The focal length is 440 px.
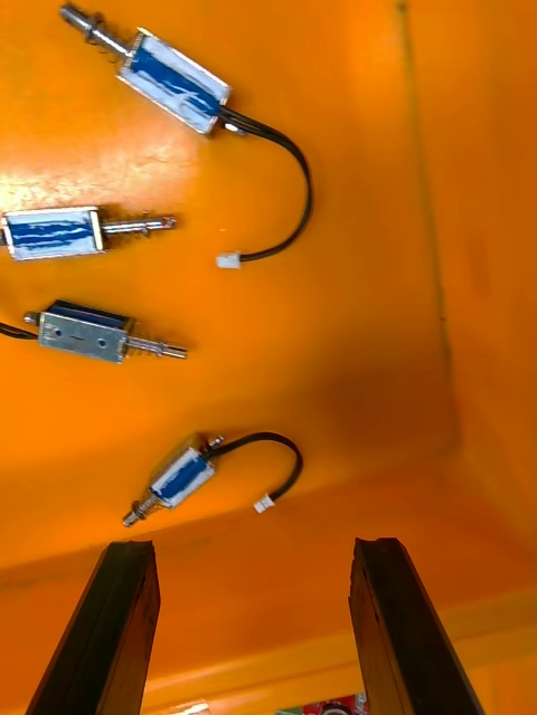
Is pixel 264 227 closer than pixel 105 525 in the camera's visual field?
Yes

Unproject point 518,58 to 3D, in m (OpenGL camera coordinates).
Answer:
(0.059, 0.065, -0.098)

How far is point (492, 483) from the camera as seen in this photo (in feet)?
0.578

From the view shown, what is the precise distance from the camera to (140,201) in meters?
0.152

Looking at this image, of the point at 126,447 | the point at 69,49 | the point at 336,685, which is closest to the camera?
the point at 69,49

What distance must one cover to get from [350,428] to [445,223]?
0.091 meters

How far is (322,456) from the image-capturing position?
197 millimetres

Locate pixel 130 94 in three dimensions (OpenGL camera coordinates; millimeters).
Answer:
(-41, 81, -140)

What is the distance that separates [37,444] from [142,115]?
13.8cm

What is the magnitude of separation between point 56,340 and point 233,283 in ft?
0.218

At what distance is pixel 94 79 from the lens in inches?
5.44

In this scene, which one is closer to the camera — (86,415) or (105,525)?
(86,415)

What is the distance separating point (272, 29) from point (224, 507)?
18.9 centimetres

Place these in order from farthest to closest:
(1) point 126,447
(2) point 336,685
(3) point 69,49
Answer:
(1) point 126,447, (2) point 336,685, (3) point 69,49

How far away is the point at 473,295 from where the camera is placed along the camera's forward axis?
15.0 centimetres

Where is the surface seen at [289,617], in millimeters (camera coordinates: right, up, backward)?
(11, -97, -156)

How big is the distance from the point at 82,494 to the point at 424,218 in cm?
18.5

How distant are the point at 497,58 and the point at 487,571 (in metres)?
0.156

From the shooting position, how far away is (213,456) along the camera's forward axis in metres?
0.187

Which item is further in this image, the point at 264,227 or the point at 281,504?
the point at 281,504

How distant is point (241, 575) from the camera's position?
0.176 metres

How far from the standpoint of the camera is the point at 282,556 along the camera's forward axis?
17.9 centimetres

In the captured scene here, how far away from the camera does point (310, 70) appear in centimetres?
14.0
